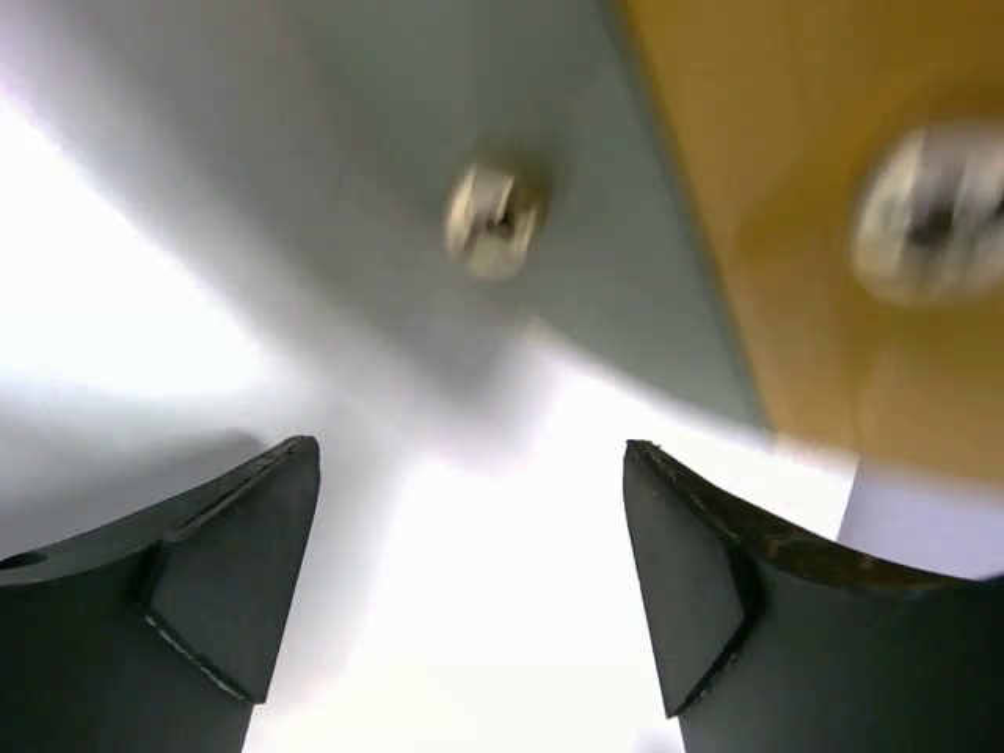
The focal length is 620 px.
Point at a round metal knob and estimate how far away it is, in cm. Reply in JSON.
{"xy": [496, 204], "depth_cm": 13.0}
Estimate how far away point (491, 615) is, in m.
0.251
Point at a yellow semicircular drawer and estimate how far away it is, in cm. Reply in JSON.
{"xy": [782, 94], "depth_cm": 8.6}
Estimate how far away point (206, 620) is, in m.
0.092
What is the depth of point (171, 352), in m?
0.143
